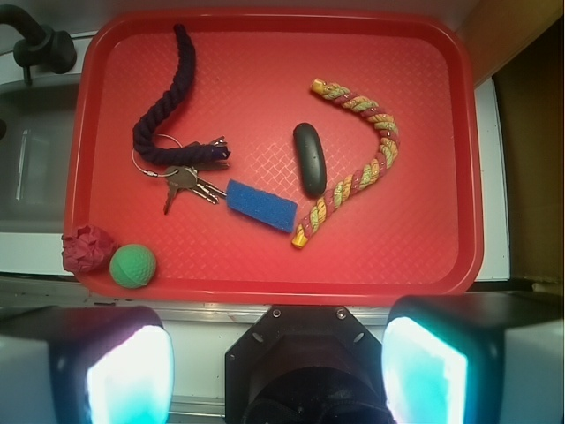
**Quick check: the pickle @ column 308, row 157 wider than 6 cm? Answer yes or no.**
no

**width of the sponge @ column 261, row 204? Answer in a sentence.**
The sponge @ column 261, row 204 is approximately 2.8 cm in width.

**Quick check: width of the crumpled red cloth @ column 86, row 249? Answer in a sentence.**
The real-world width of the crumpled red cloth @ column 86, row 249 is close to 4.9 cm.

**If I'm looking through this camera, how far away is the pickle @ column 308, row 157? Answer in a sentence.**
The distance between the lens and the pickle @ column 308, row 157 is 27.8 cm.

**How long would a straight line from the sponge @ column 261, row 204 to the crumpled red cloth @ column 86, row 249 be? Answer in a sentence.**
The direct distance between the sponge @ column 261, row 204 and the crumpled red cloth @ column 86, row 249 works out to 16.9 cm.

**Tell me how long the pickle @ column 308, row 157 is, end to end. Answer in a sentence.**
A ruler laid along the pickle @ column 308, row 157 would read about 7.4 cm.

